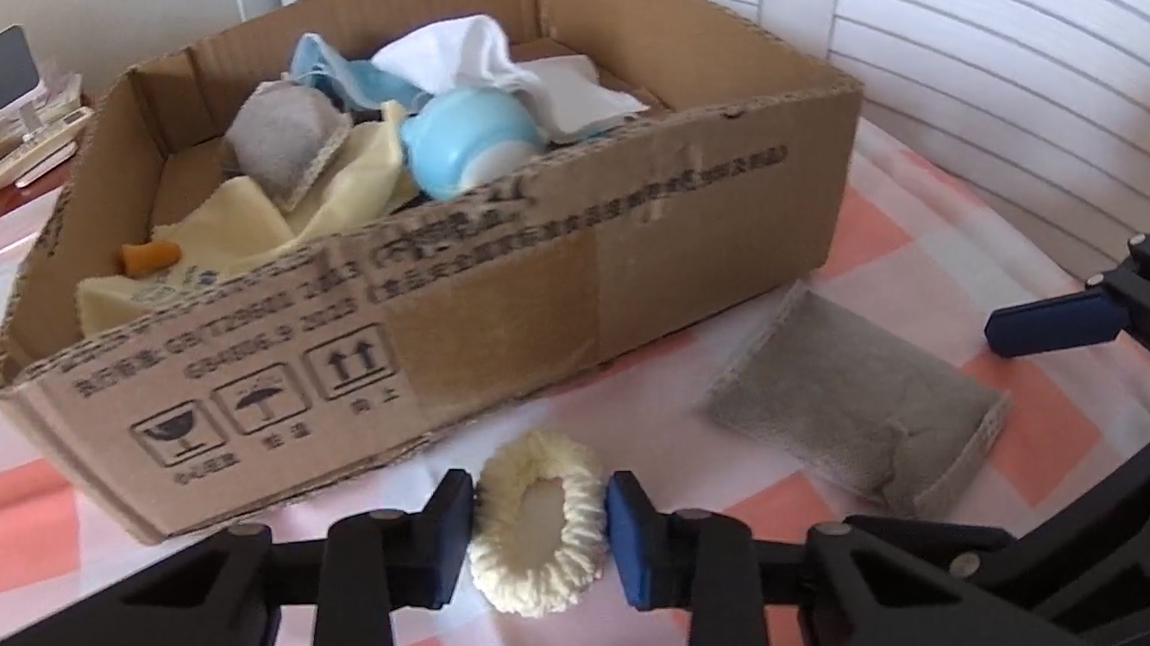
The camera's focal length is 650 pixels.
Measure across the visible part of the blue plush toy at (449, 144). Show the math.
Real size ≈ 4.5 cm
Opposite edges: (407, 164), (527, 110)
Size in the image = √((527 − 407)² + (164 − 110)²) = 132 px
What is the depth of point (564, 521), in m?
0.143
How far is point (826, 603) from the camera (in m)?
0.076
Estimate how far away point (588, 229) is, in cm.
15.4
